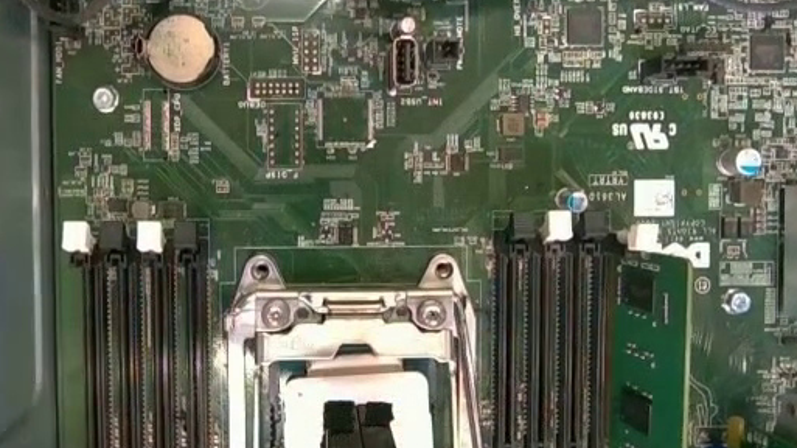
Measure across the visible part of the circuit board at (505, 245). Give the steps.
True size ≈ 21.6 cm
Opposite edges: (64, 242), (780, 247)
Apparent size = √((780 - 64)² + (247 - 242)²) = 716 px
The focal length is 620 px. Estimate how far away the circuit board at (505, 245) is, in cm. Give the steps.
Distance from the camera = focal length · true size / apparent size = 620 · 21.6 / 716 = 18.7 cm
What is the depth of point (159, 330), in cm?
18.5
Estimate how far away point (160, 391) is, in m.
0.186
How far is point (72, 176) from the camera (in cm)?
18.6
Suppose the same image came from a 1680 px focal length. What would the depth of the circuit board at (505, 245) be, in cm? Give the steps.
Distance from the camera = focal length · true size / apparent size = 1680 · 21.6 / 716 = 50.7 cm
